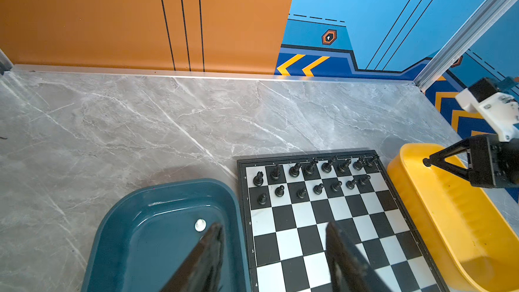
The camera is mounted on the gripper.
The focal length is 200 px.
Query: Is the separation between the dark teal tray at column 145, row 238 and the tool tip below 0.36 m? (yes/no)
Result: yes
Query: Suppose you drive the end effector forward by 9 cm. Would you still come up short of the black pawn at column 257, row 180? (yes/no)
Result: yes
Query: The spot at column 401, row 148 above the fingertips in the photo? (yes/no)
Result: Yes.
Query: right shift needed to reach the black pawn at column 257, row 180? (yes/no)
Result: no
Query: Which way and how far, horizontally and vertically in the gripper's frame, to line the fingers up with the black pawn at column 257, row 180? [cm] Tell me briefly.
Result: You'd move 2.7 cm to the left and 15.7 cm down.
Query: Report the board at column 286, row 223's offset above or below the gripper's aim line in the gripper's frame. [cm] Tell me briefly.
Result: It's 19.7 cm down in the gripper's frame.
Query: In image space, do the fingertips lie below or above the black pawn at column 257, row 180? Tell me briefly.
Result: The fingertips appear below the black pawn at column 257, row 180 in the image.
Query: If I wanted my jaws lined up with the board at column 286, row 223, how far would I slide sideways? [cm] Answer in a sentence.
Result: Seen from the wrist camera, the board at column 286, row 223 is offset from the fingertips by 2.2 cm to the right.
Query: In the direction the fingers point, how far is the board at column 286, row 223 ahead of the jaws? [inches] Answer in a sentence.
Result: The along-axis distance from the fingertips to the board at column 286, row 223 works out to 6.0 in.
